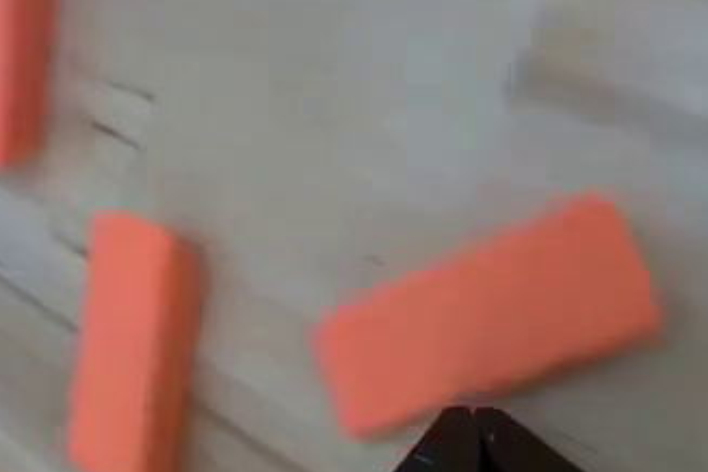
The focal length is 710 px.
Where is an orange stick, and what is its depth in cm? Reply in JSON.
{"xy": [529, 304], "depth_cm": 10.8}
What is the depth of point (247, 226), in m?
0.13
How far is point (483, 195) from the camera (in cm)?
11.5
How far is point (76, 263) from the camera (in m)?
0.15
